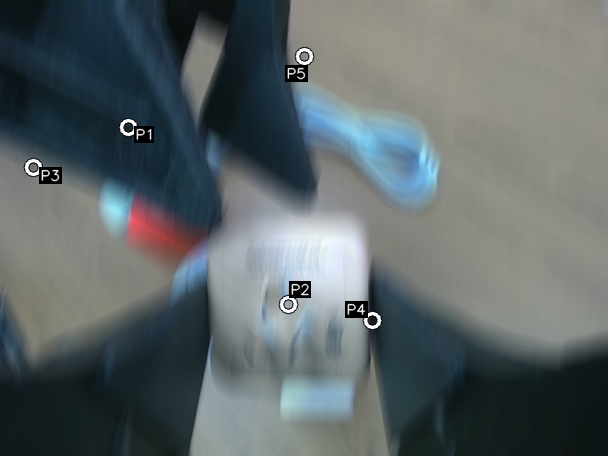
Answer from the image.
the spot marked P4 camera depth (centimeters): 13.8
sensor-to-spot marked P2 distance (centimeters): 12.7
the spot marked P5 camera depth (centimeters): 46.7
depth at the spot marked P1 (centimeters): 10.5
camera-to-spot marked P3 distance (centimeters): 48.0
